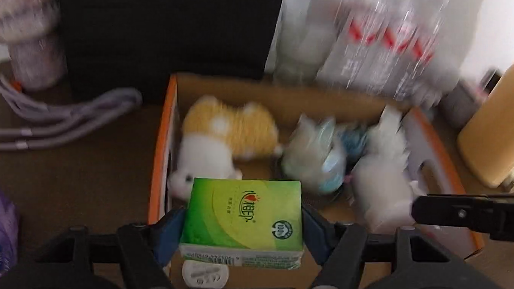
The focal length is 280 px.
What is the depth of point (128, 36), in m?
0.287
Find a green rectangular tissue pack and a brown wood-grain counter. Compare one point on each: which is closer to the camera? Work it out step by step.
Green rectangular tissue pack: pixel (243, 217), depth ≈ 13.9 cm
Brown wood-grain counter: pixel (66, 175), depth ≈ 26.3 cm
Comparison: 13.9 < 26.3
Closer: green rectangular tissue pack
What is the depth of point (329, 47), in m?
0.388
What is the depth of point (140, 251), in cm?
7.9
